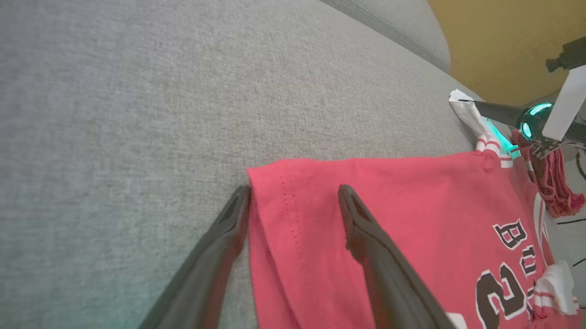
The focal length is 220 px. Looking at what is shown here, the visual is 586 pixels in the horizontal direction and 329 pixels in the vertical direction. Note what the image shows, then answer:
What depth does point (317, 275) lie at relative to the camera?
3.81 inches

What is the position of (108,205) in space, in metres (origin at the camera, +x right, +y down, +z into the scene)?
(-0.060, 0.010, 0.072)

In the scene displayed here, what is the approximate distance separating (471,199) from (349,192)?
0.505 feet

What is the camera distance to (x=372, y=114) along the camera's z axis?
0.167m

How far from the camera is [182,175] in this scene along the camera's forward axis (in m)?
0.086

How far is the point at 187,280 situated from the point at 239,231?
2.3 centimetres

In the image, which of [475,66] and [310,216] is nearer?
[310,216]

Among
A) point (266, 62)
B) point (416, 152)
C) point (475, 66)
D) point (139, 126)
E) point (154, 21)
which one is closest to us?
point (139, 126)

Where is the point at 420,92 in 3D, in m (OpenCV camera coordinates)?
(0.135, -0.088, 0.234)

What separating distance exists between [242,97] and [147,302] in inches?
3.71

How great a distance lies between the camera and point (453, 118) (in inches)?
10.06

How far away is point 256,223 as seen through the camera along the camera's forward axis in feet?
0.313

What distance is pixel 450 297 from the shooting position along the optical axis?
0.434ft

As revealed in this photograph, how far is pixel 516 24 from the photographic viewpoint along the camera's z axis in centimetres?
51.3

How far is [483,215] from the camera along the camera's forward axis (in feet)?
0.622

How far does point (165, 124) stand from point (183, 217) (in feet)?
0.129

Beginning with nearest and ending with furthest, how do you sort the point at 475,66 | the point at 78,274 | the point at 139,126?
the point at 78,274, the point at 139,126, the point at 475,66

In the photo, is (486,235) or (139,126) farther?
(486,235)

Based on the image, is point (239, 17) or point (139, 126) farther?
point (239, 17)

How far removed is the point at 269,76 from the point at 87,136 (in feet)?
0.298

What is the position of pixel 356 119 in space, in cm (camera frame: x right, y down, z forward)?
(4.4, -3.9, 15.4)

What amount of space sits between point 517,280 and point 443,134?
14.6 cm

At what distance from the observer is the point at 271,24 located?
0.152 m
